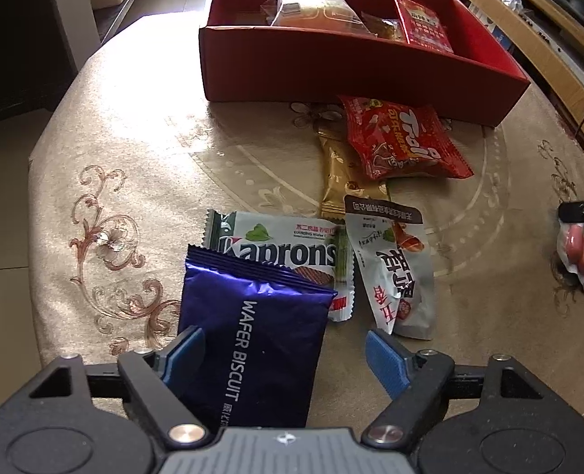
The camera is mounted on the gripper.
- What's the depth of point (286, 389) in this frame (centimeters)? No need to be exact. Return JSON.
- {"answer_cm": 14}
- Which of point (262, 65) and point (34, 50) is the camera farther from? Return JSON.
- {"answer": "point (34, 50)"}
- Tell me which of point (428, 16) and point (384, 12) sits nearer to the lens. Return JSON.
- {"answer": "point (428, 16)"}
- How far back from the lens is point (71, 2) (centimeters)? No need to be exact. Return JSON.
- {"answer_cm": 31}
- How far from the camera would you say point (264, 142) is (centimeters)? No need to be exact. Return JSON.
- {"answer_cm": 23}
